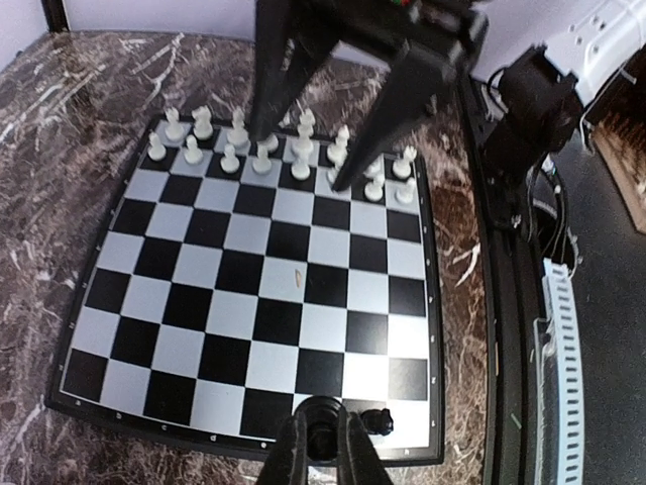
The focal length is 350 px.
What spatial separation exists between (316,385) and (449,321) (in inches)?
5.03

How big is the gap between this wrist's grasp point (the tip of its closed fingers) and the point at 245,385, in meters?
0.127

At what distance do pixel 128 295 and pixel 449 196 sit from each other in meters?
0.308

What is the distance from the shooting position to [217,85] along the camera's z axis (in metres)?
0.368

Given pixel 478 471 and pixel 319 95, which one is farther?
pixel 319 95

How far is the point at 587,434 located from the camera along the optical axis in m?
0.227

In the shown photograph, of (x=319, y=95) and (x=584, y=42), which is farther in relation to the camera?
(x=319, y=95)

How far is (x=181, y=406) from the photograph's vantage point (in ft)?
0.626

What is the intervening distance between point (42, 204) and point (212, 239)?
18.3 centimetres

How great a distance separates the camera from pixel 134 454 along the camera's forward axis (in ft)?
0.595

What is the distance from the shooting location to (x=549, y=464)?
21.2 centimetres

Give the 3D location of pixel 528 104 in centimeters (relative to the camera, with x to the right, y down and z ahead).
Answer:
(20.3, -13.2, 26.8)

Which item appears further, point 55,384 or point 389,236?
point 389,236

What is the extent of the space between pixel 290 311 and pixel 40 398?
0.203 meters

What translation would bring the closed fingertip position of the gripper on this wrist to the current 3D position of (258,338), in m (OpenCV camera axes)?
(-0.039, 0.009, 0.130)

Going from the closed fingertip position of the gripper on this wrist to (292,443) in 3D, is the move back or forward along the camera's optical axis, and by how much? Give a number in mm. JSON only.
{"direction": "back", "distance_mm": 19}

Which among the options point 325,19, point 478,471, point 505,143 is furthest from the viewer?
point 505,143

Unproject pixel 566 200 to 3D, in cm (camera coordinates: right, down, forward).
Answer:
(31.9, -5.4, 35.6)

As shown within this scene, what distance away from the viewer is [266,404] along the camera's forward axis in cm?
20.2

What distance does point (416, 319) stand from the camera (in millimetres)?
248

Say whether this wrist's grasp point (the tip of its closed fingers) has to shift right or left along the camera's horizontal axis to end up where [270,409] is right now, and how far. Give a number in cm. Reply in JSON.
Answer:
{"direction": "left", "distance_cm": 3.0}

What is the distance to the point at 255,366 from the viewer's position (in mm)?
212

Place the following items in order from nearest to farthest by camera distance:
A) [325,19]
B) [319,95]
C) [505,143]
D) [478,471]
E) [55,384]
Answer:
[325,19]
[55,384]
[478,471]
[505,143]
[319,95]

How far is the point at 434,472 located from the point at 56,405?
0.272 meters

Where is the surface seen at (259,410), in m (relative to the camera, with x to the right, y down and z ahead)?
(-0.034, 0.104, 0.199)

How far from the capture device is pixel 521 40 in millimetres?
423

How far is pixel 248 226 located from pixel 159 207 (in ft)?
0.246
